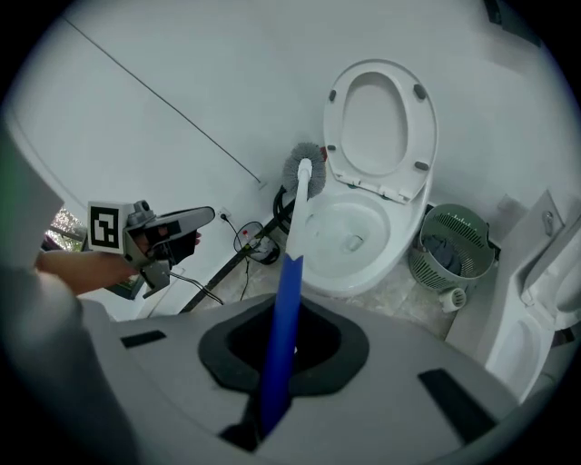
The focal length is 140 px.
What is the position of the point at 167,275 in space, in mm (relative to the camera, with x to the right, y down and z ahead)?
(-205, 77, 178)

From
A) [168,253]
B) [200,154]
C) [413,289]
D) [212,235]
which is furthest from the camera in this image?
[212,235]

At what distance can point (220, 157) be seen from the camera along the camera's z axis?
695mm

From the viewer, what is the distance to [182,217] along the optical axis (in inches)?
6.64

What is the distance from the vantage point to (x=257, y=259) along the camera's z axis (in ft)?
3.050

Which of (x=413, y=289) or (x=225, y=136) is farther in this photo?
(x=225, y=136)

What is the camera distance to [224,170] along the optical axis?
74.5cm

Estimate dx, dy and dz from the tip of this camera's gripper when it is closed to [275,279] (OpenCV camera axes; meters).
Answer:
(-0.098, 0.294, 0.812)

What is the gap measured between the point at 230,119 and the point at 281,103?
1.205ft

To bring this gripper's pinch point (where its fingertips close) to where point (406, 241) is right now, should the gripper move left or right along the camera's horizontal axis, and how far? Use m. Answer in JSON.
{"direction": "right", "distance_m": 0.345}

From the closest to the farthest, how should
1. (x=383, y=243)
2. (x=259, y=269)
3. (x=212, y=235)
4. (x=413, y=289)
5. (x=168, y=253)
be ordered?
(x=168, y=253) → (x=383, y=243) → (x=413, y=289) → (x=212, y=235) → (x=259, y=269)

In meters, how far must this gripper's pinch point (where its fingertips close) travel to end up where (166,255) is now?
0.236

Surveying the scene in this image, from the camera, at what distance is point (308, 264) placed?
0.506 m

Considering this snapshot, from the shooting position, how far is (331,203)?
0.600 m

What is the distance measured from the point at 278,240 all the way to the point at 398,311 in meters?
0.914

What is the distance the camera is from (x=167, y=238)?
161 millimetres

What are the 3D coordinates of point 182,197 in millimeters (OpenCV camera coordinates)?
(-625, -185, 669)

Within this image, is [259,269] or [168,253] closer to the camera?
[168,253]

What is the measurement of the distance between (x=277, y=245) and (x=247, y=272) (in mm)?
332

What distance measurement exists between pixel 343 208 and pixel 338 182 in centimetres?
12.0

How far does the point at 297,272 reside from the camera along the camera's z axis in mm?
101

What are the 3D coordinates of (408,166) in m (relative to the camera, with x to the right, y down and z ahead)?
(0.331, -0.177, 0.298)

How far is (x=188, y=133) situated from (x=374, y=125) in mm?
835

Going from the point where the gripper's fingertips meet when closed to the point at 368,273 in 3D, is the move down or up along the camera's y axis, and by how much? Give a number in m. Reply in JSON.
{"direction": "down", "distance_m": 0.070}

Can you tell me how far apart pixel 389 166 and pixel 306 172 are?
1.103 ft

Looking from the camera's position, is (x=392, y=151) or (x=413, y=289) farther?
(x=413, y=289)

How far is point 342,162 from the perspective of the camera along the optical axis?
48.5cm
